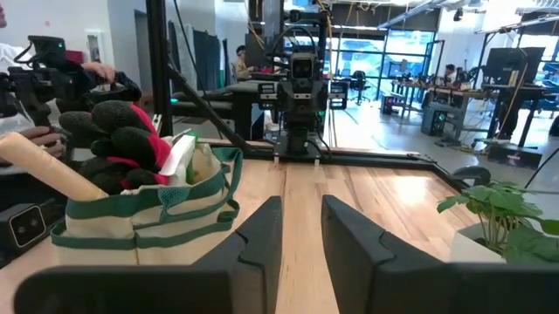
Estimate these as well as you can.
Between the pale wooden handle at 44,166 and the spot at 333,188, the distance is 50.9 centimetres.
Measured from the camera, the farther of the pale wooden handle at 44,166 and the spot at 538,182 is the spot at 538,182.
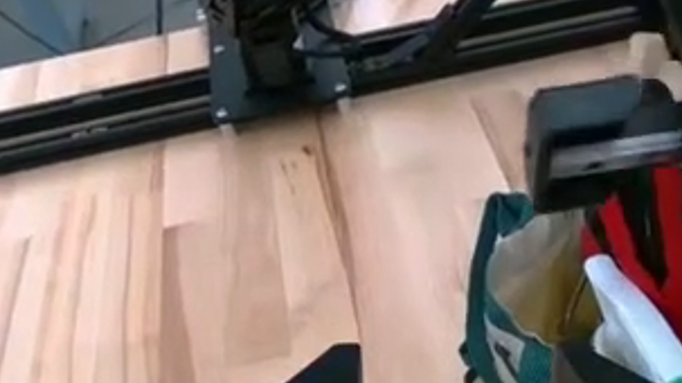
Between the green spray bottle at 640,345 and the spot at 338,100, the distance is 45.6 centimetres.
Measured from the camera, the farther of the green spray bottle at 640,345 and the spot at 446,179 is the spot at 446,179.
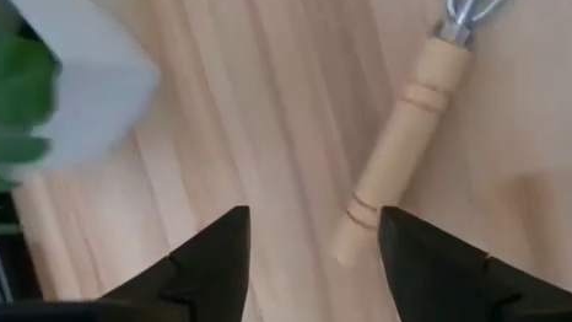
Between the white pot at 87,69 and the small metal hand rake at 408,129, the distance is 12.7 centimetres.
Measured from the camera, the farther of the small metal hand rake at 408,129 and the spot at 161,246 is the spot at 161,246.
